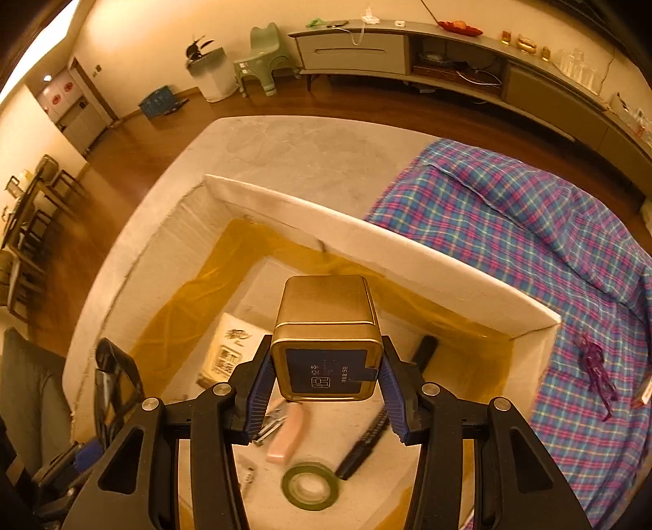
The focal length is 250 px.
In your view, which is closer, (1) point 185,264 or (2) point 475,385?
(2) point 475,385

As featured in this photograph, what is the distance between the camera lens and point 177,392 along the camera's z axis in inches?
7.69

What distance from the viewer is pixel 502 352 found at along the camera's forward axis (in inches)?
4.53

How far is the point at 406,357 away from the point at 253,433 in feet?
0.491

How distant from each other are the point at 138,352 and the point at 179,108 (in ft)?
9.287

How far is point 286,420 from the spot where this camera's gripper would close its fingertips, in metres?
0.086

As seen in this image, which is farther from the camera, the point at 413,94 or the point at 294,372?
the point at 413,94

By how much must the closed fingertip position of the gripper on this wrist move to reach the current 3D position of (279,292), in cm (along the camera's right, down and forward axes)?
(-4.5, -2.2, 10.4)

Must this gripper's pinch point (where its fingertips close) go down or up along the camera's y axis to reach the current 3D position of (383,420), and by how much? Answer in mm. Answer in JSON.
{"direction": "down", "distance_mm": 71}

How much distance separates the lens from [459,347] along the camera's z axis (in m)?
0.171

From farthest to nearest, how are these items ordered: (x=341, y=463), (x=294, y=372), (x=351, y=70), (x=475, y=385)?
(x=351, y=70) → (x=341, y=463) → (x=475, y=385) → (x=294, y=372)

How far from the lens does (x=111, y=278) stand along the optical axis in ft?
1.025

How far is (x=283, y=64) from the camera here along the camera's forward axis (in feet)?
4.230

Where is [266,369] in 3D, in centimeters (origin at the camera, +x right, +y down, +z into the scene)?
(-2.4, 3.7, 9.4)

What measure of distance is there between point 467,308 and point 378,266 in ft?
0.168

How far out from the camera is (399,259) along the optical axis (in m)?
0.109

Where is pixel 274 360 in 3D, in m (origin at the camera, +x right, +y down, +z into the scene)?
(-0.022, 0.036, 0.101)

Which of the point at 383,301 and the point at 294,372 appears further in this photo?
the point at 383,301

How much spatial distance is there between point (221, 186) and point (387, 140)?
253mm

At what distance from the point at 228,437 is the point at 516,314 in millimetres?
123

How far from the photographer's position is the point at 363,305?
0.114 metres

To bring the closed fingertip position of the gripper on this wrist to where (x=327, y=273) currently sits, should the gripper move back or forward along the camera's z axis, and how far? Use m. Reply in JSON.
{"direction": "forward", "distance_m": 0.054}

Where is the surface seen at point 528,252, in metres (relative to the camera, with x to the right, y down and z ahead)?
(0.212, -0.026, 0.199)

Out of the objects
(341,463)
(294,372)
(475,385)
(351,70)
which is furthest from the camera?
(351,70)

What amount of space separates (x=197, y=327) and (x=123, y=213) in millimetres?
1696

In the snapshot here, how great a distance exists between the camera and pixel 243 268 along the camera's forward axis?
0.226m

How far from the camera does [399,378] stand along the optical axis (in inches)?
3.28
